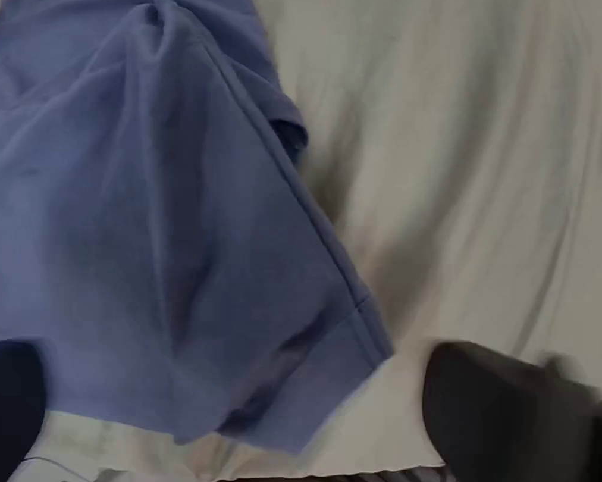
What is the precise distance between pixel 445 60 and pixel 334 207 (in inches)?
3.61

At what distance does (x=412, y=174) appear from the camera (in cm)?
13.9

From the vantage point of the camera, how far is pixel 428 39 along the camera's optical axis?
142mm

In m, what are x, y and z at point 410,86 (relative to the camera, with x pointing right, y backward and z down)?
(0.053, -0.142, -0.068)

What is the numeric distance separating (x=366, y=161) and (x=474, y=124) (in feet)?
0.182

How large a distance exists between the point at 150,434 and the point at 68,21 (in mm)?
270

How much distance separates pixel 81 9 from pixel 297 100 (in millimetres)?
175

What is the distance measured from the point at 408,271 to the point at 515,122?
0.087m

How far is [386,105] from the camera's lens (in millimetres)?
142

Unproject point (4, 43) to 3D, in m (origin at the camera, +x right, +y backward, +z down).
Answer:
(-0.241, -0.168, -0.159)

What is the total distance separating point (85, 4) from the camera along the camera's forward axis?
0.517ft

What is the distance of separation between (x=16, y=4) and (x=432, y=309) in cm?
39.8

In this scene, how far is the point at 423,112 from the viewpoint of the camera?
140 millimetres

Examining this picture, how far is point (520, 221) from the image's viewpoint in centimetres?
13.2

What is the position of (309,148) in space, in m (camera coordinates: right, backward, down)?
(0.004, -0.145, -0.040)

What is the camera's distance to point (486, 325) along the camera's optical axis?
0.130 meters

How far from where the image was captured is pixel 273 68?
148mm

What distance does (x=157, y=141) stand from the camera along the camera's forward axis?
5.04 inches
